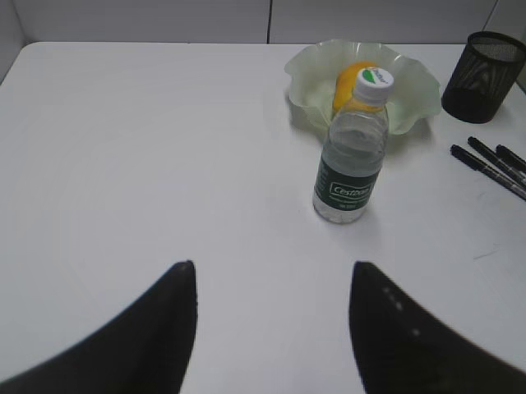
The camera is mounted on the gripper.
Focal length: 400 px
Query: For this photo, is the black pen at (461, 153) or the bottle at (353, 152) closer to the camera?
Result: the bottle
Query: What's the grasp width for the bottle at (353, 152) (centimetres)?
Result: 5.4 cm
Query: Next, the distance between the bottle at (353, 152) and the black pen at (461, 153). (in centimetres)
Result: 23.1 cm
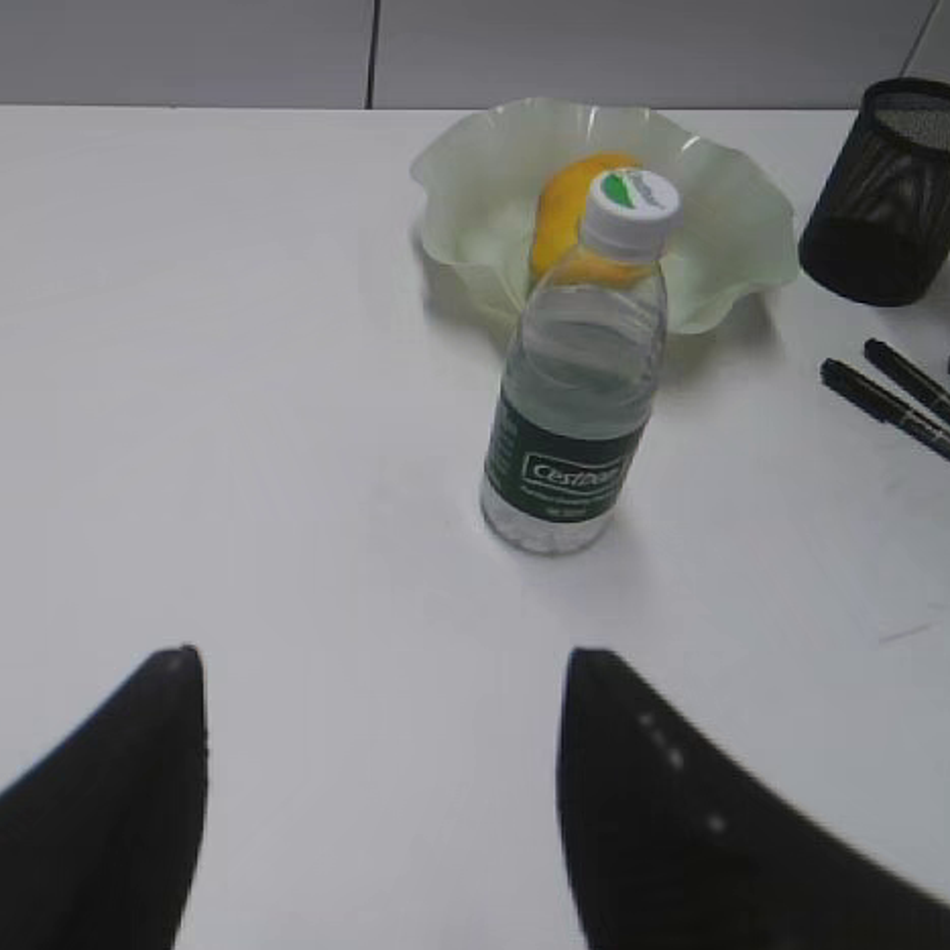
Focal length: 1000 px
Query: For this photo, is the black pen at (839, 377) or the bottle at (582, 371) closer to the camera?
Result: the bottle
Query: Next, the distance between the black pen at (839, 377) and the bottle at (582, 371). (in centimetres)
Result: 23.3 cm
